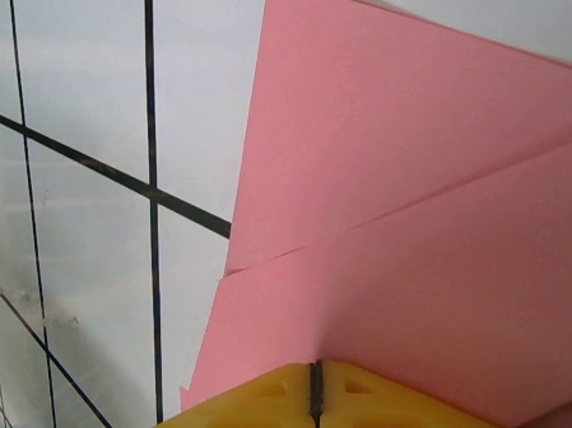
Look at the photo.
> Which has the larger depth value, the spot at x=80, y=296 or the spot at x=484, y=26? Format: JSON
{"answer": "spot at x=80, y=296"}
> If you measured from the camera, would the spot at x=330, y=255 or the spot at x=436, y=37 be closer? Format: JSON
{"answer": "spot at x=436, y=37"}
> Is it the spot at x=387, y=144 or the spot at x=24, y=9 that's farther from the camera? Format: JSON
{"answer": "spot at x=24, y=9"}
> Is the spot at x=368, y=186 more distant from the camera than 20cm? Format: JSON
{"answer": false}
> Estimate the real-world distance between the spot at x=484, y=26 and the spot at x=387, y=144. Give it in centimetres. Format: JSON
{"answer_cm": 2.1}
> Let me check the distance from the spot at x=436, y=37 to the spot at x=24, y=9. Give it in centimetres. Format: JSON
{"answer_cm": 16.3}
